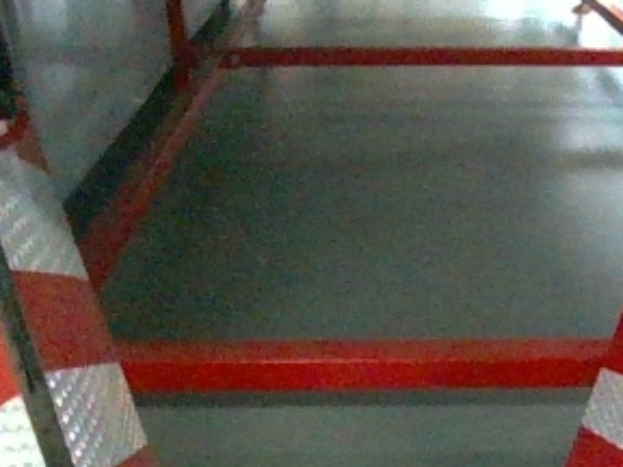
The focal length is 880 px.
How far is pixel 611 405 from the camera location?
2.100 feet

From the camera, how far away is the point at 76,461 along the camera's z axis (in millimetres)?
476

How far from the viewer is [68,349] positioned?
49.9 cm

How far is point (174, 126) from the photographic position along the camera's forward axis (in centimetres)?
160.0

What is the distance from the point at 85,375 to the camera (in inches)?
20.35

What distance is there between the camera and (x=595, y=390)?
66.9 cm
